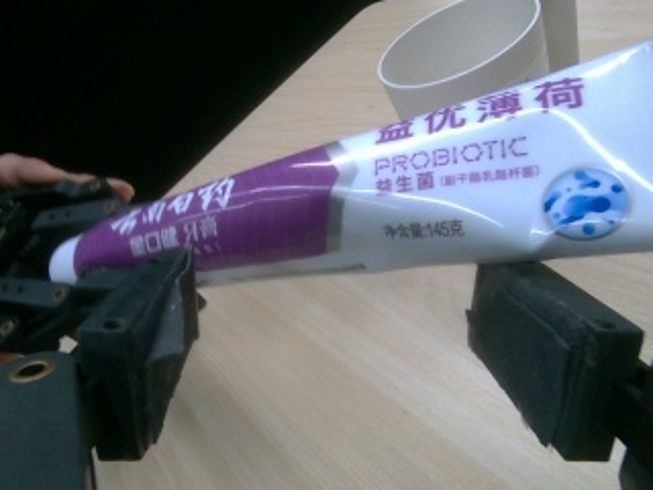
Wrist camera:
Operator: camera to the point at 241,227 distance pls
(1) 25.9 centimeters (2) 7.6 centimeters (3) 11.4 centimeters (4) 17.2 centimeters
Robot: 3
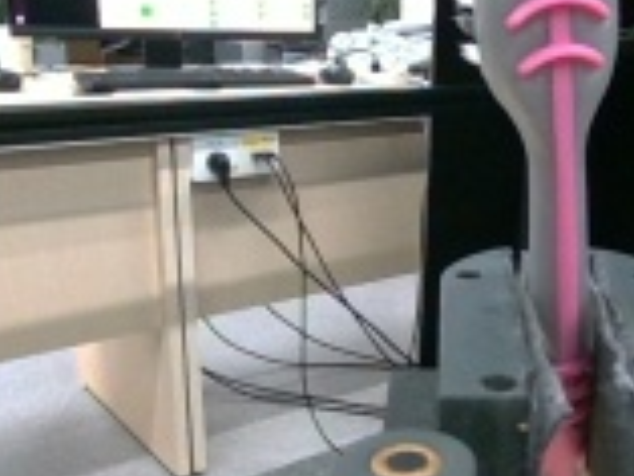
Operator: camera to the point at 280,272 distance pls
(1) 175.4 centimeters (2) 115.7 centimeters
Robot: 1
